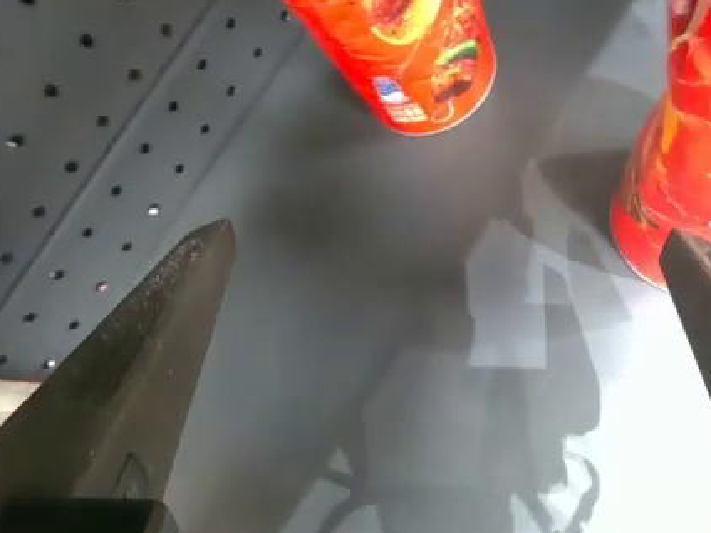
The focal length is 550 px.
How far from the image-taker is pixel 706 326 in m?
0.102

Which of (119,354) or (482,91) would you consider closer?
(119,354)

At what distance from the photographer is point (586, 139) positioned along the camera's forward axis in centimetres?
23.4

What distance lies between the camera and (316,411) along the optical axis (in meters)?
0.240

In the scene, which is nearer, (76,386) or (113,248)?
(76,386)

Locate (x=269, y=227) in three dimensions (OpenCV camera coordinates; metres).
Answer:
(-0.042, -0.020, 0.280)

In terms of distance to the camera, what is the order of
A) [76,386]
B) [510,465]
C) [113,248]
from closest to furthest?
[76,386], [510,465], [113,248]

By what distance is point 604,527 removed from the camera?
0.186m

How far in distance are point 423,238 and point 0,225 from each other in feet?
0.570

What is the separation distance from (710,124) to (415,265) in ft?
0.463

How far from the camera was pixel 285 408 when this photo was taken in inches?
9.70

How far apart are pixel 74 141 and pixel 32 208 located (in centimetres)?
3.3

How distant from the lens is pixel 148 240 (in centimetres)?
29.3

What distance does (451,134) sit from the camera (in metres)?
0.259

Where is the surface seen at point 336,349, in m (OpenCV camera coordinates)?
(-0.008, 0.037, 0.246)

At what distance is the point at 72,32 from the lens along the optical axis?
21.9cm

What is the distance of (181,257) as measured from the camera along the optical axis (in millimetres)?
112

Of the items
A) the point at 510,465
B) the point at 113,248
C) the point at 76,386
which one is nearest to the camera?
the point at 76,386

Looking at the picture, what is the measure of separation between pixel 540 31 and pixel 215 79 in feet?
0.524

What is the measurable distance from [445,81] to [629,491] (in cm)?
17.5

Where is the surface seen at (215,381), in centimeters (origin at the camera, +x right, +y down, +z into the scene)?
(-6.4, 5.4, 26.4)

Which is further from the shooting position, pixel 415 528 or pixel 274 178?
pixel 274 178

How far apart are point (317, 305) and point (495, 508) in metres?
0.115
